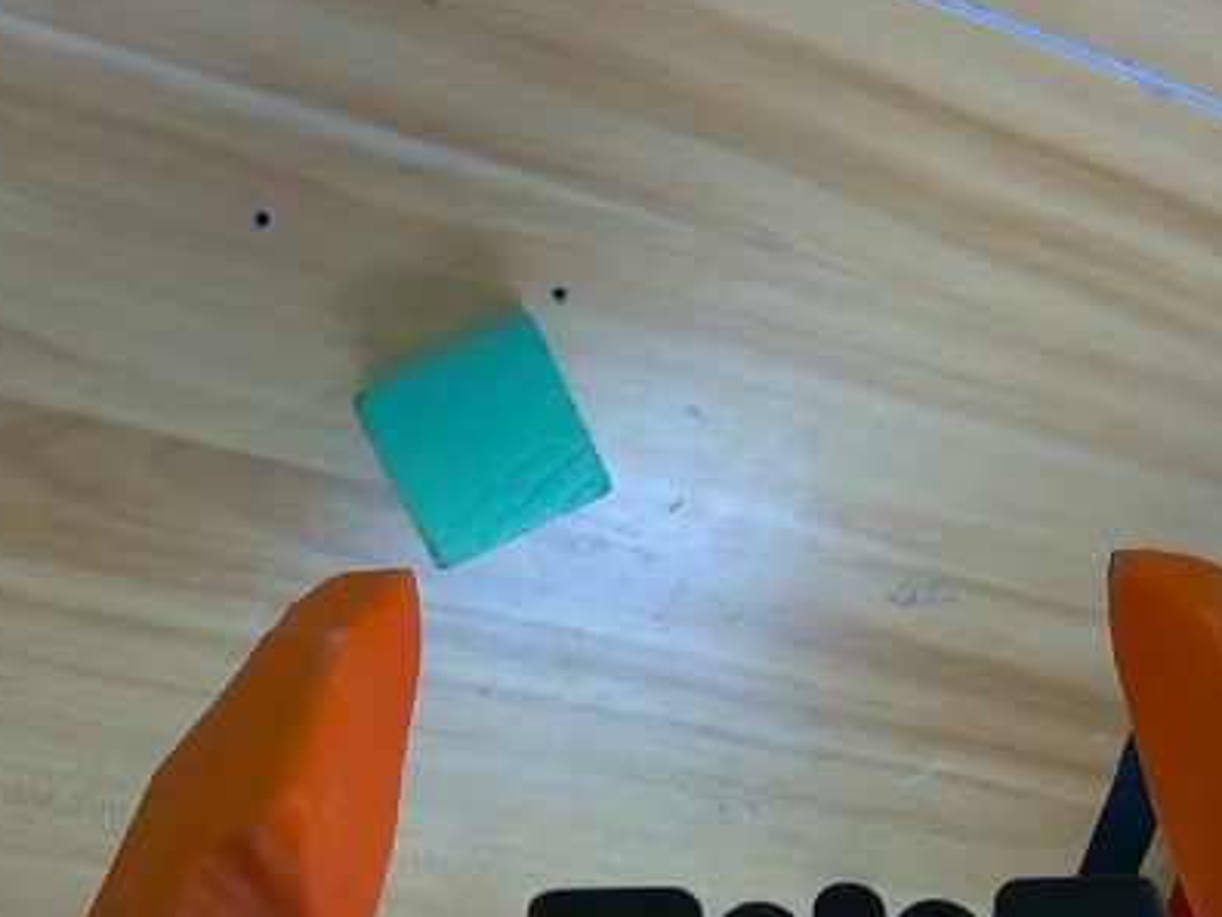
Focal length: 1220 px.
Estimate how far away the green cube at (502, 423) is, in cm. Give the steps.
Physical span ≈ 4.0 cm
Opposite edges: (389, 477), (568, 393)
Span in pixels = sqrt((568 - 389)^2 + (477 - 393)^2) = 198 px
Depth = focal length * physical span / span in pixels = 1220 * 4.0 / 198 = 24.6 cm
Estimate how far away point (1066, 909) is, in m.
0.080
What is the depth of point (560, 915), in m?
0.081
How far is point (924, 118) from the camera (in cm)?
28.7
